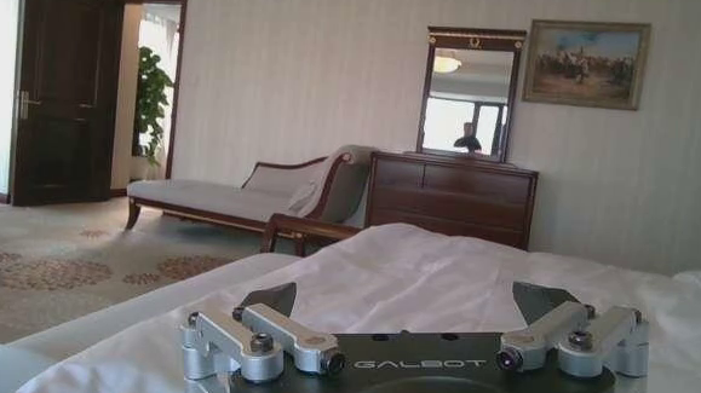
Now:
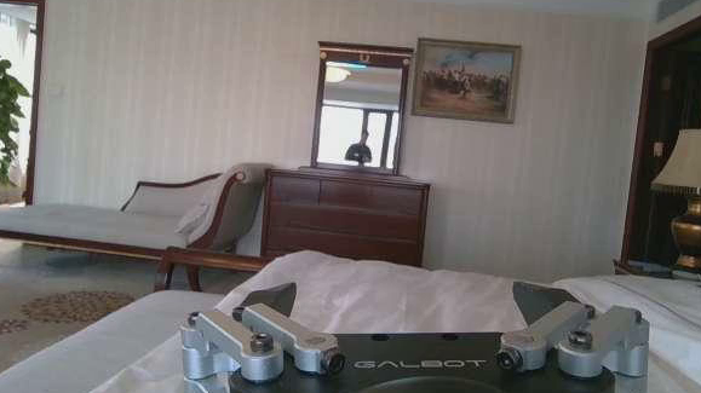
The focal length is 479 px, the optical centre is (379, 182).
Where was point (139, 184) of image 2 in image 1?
[258, 164]
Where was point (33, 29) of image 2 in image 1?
[178, 28]
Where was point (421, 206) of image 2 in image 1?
[529, 194]
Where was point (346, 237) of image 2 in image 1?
[448, 223]
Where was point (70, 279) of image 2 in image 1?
[197, 246]
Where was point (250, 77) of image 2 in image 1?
[360, 65]
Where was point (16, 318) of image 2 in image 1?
[152, 273]
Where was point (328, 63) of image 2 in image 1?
[438, 49]
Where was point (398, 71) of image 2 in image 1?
[510, 56]
